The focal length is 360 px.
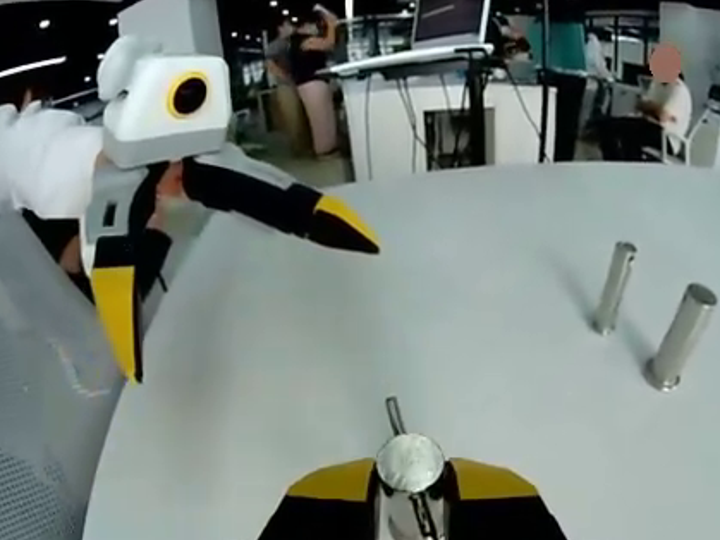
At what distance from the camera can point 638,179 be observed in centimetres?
41.9

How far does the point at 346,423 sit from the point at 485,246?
0.651 feet

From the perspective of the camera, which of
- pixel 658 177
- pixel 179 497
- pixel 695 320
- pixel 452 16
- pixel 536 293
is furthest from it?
pixel 452 16

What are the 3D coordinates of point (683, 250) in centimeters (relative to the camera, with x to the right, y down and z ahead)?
(31.9, -2.9, 25.8)

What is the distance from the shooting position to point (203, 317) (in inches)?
10.92

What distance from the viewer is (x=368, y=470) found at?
0.10 metres

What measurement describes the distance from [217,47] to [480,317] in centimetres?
542.3

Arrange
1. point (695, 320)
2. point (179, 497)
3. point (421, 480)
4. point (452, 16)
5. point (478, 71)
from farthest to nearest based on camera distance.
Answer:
point (478, 71)
point (452, 16)
point (179, 497)
point (695, 320)
point (421, 480)

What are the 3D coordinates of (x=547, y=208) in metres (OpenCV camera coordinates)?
(0.200, -0.070, 0.355)

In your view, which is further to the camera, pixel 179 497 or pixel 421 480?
pixel 179 497

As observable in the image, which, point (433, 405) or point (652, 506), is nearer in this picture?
point (652, 506)

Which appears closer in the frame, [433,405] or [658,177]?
[433,405]

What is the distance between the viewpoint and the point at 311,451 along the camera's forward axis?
166 mm

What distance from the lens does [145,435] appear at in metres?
0.18

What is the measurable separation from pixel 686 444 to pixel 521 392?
0.10 metres

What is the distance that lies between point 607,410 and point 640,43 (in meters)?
5.88

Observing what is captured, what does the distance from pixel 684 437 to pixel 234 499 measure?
0.777 feet

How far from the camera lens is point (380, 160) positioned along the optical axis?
1.99 metres

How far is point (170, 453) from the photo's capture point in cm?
17.0

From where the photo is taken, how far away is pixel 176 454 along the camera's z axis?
0.556ft

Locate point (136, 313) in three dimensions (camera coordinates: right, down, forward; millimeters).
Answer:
(-86, 15, 120)

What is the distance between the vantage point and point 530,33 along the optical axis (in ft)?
4.55

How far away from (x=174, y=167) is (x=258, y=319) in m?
0.12
